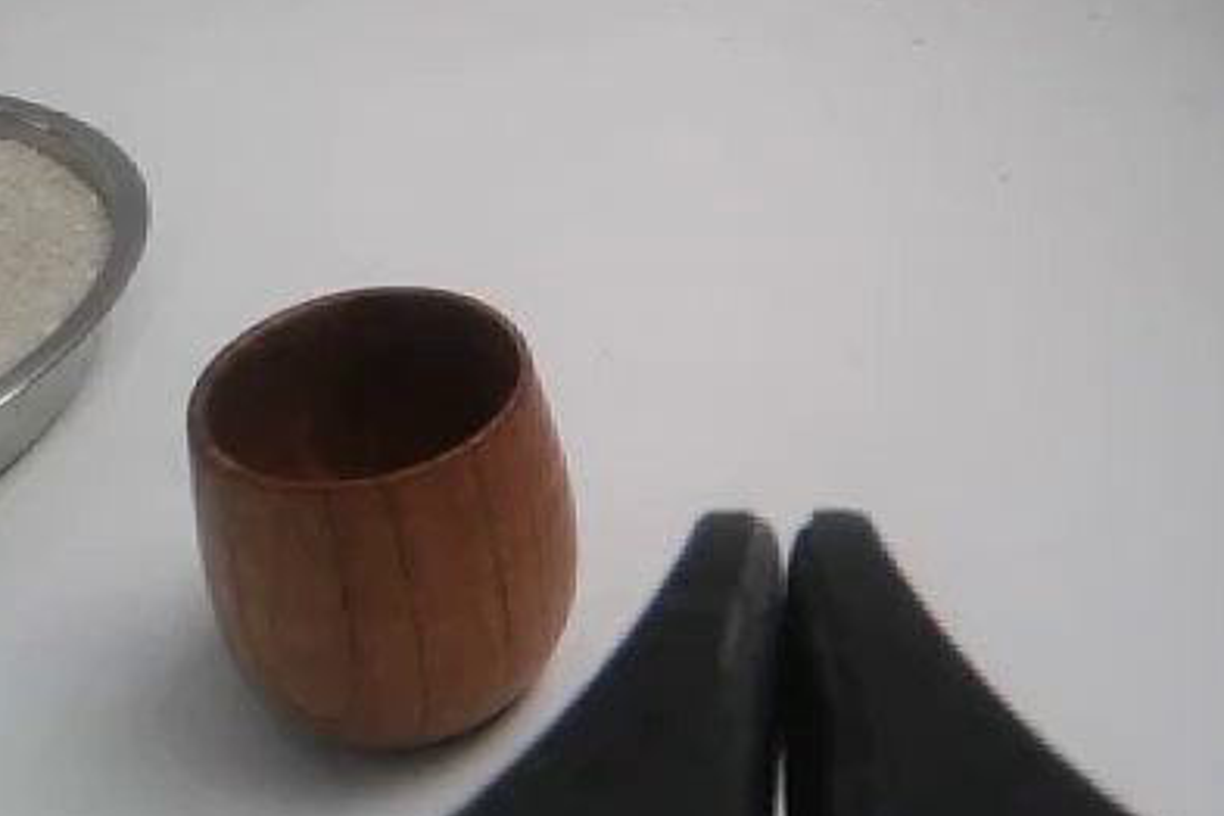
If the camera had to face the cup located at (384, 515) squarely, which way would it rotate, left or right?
left
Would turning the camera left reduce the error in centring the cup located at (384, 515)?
yes
